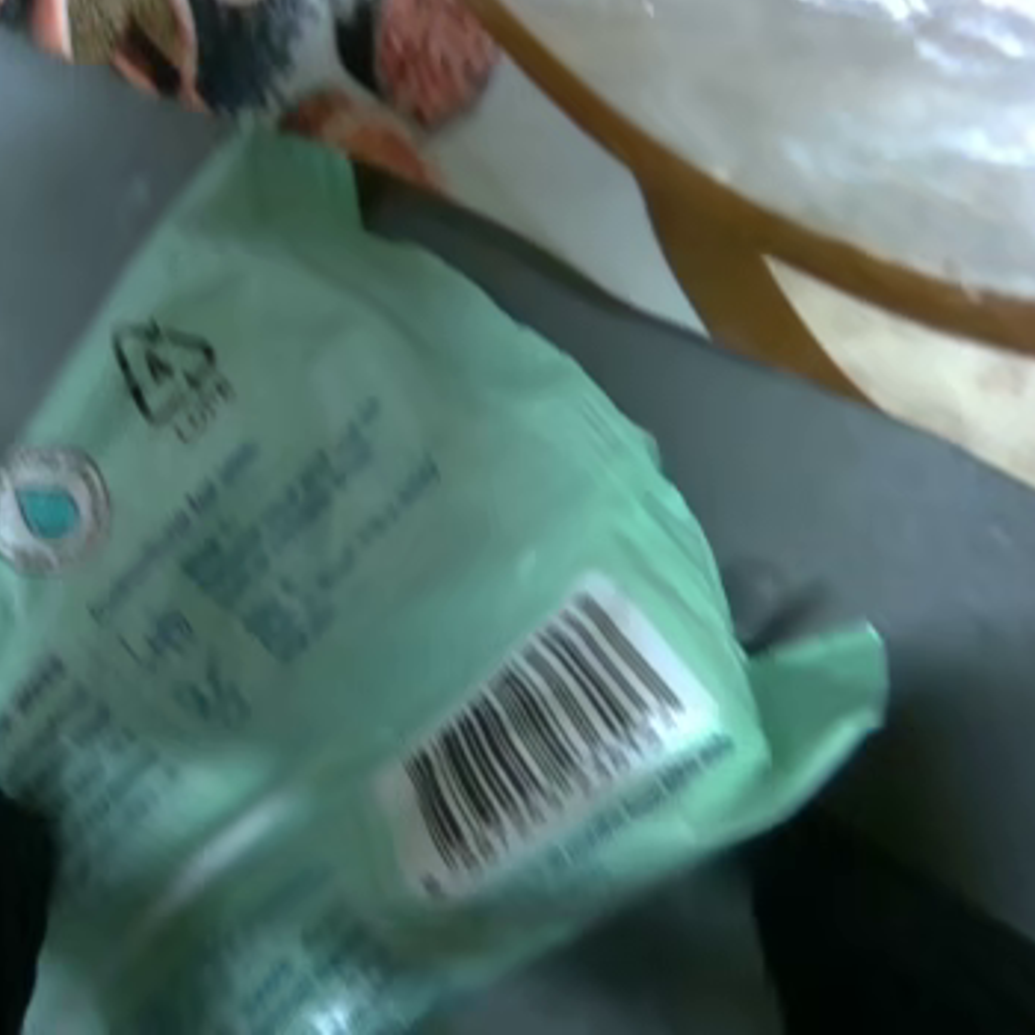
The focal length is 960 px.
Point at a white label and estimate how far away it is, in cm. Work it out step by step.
Location: (592, 705)
Endpoints: (404, 861), (667, 642)
Span in the image = √((667 − 404)² + (861 − 642)²) = 342 px
Real span ≈ 2.8 cm
Depth = focal length × real span / span in the image = 960 × 2.8 / 342 = 7.9 cm
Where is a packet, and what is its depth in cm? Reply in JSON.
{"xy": [311, 634], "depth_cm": 8.4}
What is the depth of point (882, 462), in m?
0.087
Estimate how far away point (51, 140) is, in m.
0.105
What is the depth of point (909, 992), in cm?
7.2
